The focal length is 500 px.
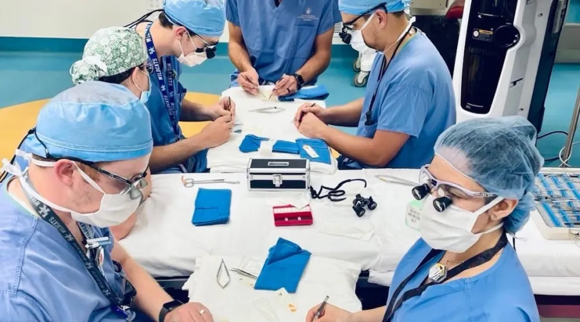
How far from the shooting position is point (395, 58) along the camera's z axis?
2.03m

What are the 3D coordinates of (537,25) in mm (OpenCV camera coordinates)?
(1671, -915, 3348)

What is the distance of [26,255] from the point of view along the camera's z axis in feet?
3.53

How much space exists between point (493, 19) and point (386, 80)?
5.43ft

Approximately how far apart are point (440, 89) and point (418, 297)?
3.22 ft

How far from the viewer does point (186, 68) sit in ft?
17.4

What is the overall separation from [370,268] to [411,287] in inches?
10.5

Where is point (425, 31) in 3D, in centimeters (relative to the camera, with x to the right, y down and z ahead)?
(123, -117, 449)

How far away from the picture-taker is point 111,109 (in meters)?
1.16

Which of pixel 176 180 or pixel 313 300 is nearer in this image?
pixel 313 300

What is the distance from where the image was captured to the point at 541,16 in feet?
10.9

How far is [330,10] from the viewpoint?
9.48 ft

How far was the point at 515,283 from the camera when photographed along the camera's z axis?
1124mm

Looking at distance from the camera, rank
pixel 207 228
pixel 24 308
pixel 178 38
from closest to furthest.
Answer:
pixel 24 308 < pixel 207 228 < pixel 178 38

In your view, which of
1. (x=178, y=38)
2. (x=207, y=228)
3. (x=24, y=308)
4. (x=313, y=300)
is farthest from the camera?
(x=178, y=38)

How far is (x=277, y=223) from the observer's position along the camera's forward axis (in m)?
1.71

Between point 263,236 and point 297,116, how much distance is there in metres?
0.84

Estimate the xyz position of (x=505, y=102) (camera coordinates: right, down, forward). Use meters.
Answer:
(1.50, -0.41, 3.44)

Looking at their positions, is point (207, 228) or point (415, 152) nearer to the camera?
point (207, 228)

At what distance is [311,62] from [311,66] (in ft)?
0.10

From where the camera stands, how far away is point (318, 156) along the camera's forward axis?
2090mm

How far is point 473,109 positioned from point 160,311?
2840 mm

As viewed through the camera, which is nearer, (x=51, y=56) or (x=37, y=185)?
(x=37, y=185)
